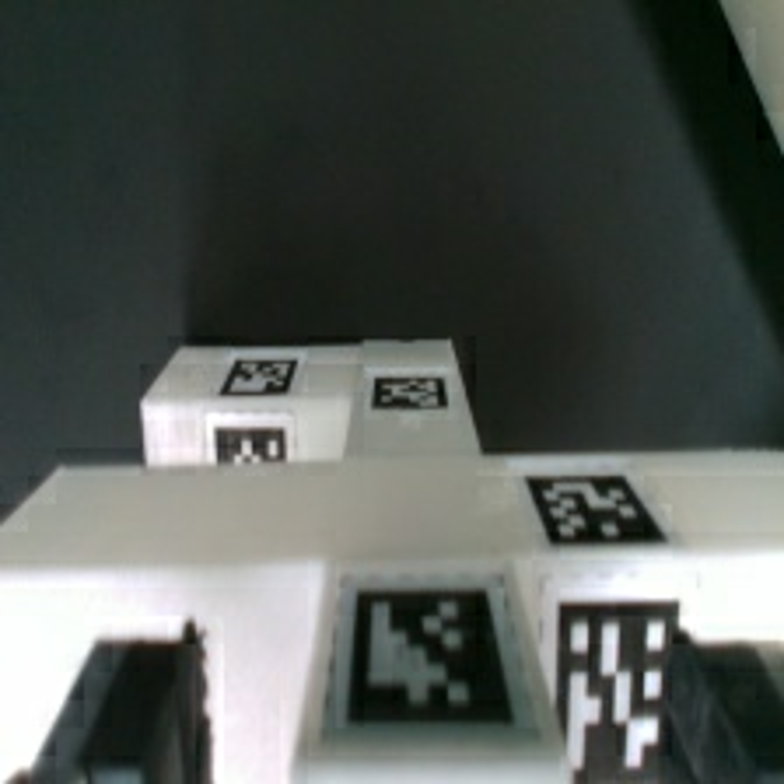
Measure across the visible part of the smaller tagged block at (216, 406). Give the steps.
Actual size ≈ 4.9 cm
Edge pixels: (141, 406), (351, 406)
Size in the image = 351 − 141 = 210 px
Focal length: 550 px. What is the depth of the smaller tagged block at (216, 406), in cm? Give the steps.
Distance = focal length × actual size / size in the image = 550 × 4.9 / 210 = 12.8 cm
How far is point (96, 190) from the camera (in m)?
0.177
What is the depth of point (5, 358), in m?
0.184
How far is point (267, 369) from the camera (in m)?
0.146
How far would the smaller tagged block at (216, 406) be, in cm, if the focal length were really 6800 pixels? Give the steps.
Distance = focal length × actual size / size in the image = 6800 × 4.9 / 210 = 158.7 cm
